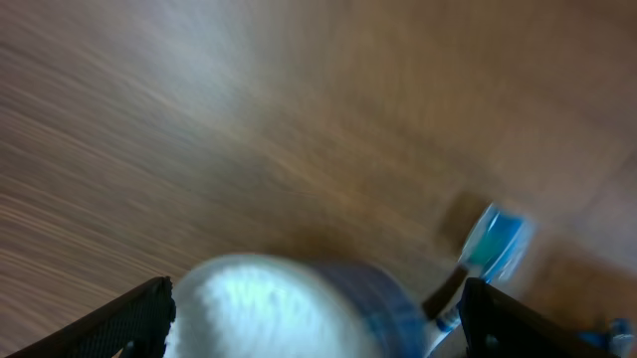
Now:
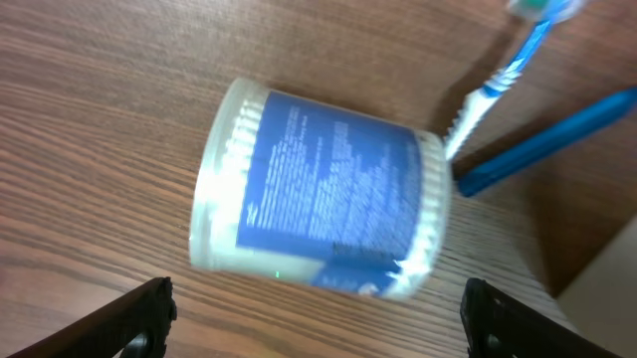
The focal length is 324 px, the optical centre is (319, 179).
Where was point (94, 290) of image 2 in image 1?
out of view
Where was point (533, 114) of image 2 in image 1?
hidden
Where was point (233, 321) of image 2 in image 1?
out of view
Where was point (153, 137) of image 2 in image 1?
hidden
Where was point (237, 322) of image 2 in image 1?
out of view
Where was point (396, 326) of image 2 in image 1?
out of view
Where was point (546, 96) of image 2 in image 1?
hidden
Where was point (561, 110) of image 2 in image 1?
hidden
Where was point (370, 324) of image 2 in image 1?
out of view
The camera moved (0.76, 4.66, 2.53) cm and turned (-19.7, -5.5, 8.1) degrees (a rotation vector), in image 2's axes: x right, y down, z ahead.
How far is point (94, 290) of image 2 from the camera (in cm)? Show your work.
In image 1: out of view, so can't triangulate
Estimated depth ≈ 22.9 cm
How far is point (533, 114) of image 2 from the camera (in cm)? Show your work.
In image 1: hidden, so can't triangulate
Estimated depth ≈ 16.4 cm
